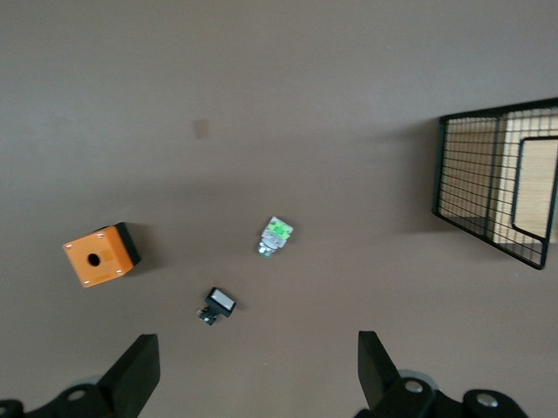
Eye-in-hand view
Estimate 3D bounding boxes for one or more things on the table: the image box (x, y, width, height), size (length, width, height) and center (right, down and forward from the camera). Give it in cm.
orange box: [64, 222, 76, 65], [8.2, 7.8, 6.3], [-28.3, 7.1, 55.3] cm

